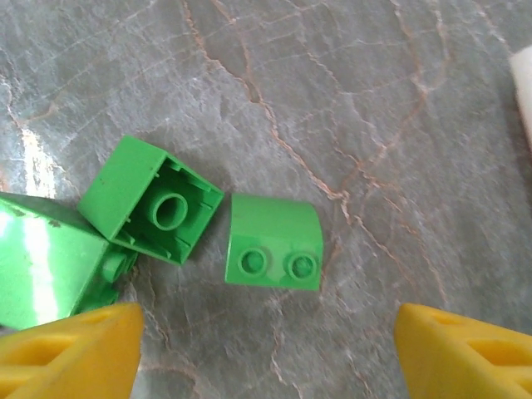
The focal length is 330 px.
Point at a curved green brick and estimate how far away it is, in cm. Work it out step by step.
Location: (274, 243)
Endpoints: (229, 238), (322, 246)
Apparent size = √((322 − 229)² + (246 − 238)²) = 93 px
Physical size ≈ 3.1 cm
Distance from the camera = focal length × physical size ÷ apparent size = 330 × 3.1 ÷ 93 = 11.0 cm
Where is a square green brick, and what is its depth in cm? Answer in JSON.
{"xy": [150, 199], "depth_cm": 10.5}
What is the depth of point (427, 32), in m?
0.155
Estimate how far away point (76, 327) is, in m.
0.074
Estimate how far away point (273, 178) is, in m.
0.137
